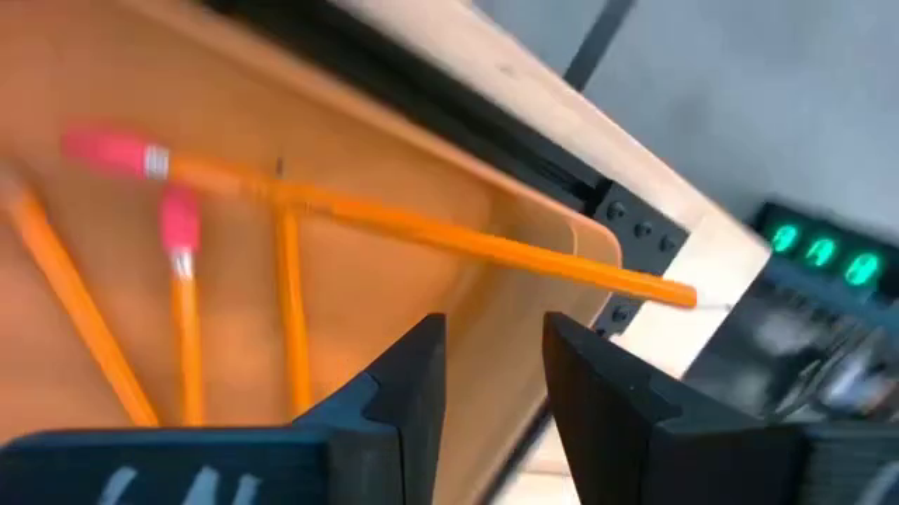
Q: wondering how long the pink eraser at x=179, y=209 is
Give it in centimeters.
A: 1.9
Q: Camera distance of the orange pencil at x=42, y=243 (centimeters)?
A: 13.5
